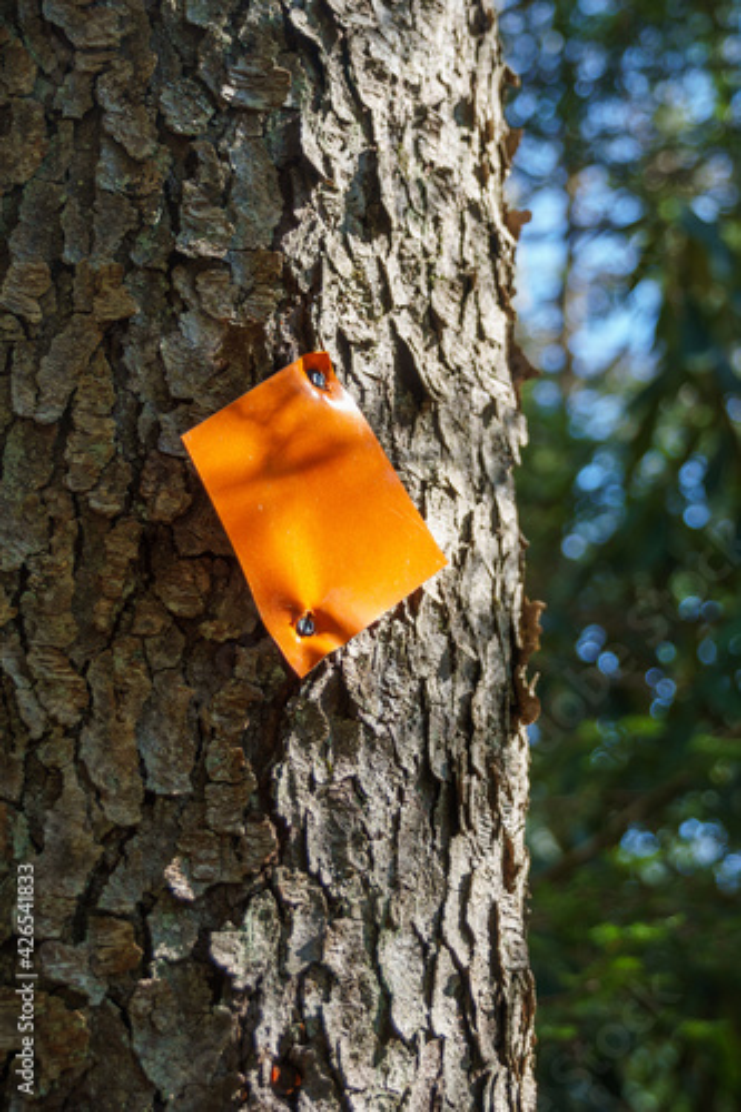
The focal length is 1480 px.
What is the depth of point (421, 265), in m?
0.736
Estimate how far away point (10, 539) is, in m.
0.660
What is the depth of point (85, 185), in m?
0.680
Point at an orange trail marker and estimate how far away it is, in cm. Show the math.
Position in the image: (312, 510)
Opposite edges: (263, 383), (357, 632)
Apparent size = √((357 - 263)² + (632 - 383)²) = 266 px
True size ≈ 12.2 cm
Distance = focal length × true size / apparent size = 1480 × 12.2 / 266 = 67.9 cm
